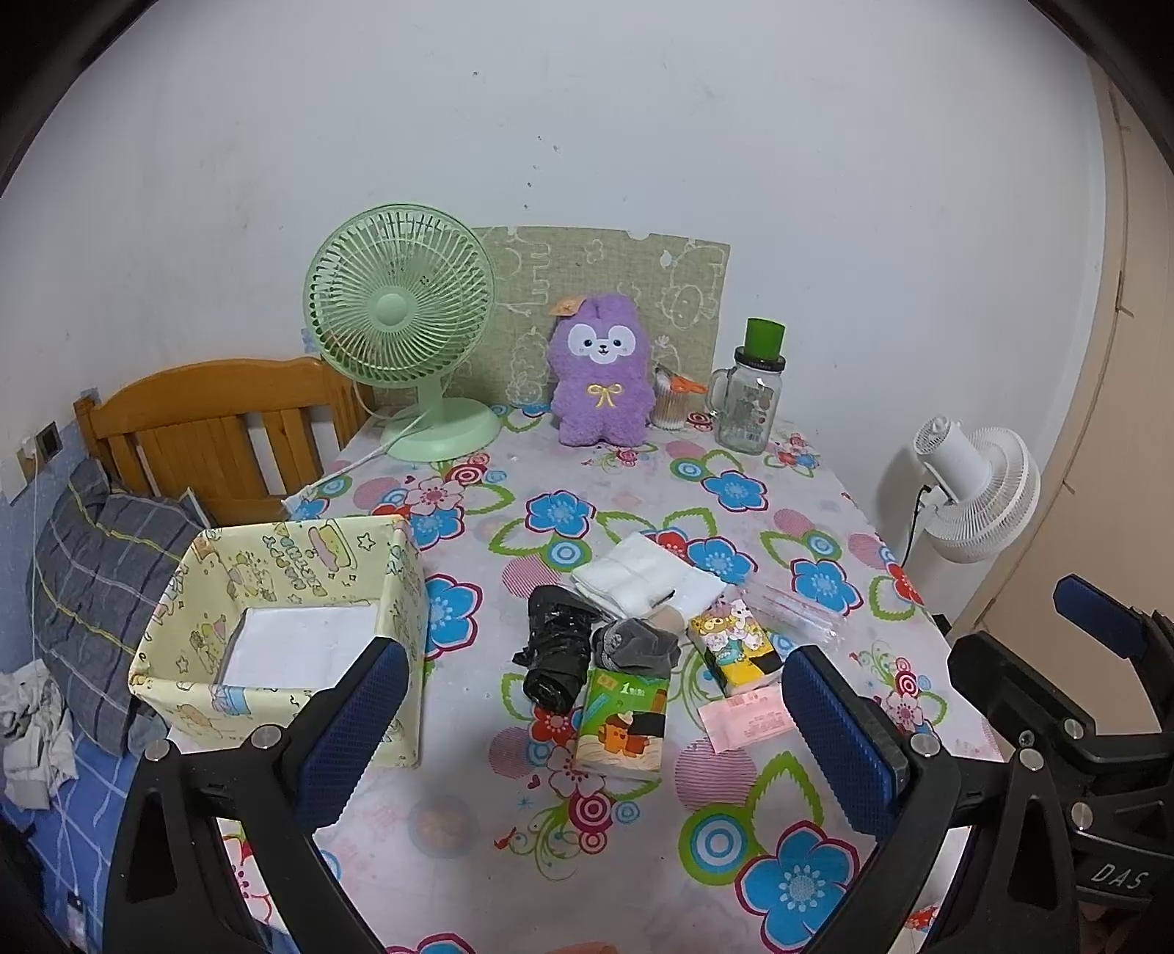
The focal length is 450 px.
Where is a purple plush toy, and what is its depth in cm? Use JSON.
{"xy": [601, 349], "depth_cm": 56.7}
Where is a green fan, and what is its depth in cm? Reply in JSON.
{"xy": [401, 282], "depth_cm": 38.2}
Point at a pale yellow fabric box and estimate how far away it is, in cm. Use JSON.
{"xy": [230, 571], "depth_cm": 28.9}
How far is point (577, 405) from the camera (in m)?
0.572
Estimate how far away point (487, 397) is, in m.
0.701
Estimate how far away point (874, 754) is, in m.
0.063
